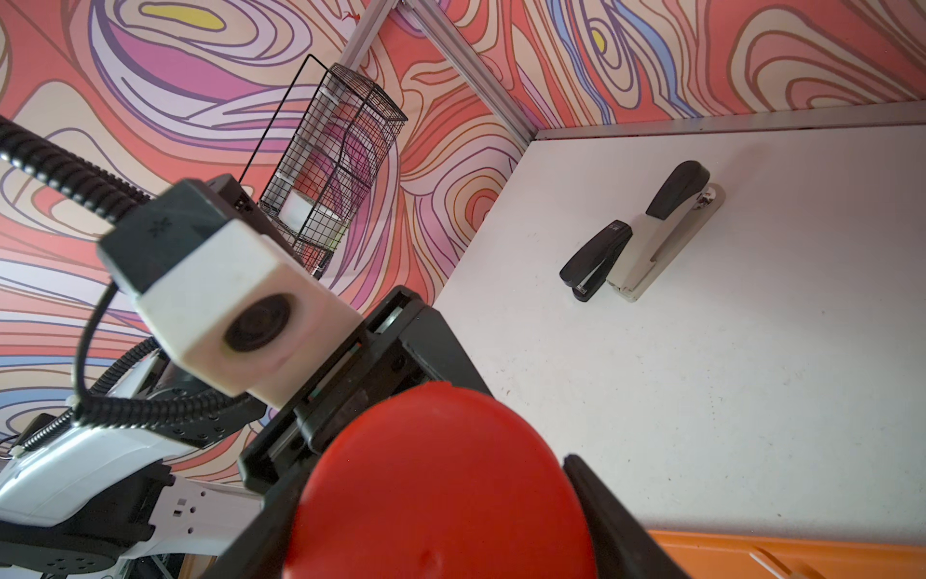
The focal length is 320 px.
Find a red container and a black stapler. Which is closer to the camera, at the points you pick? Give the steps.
Red container: pixel (430, 487), depth ≈ 7.5 cm
Black stapler: pixel (596, 259), depth ≈ 41.2 cm
Depths: 7.5 < 41.2
Closer to the camera: red container
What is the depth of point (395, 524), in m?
0.072
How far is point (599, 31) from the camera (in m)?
0.441
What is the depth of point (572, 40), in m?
0.483
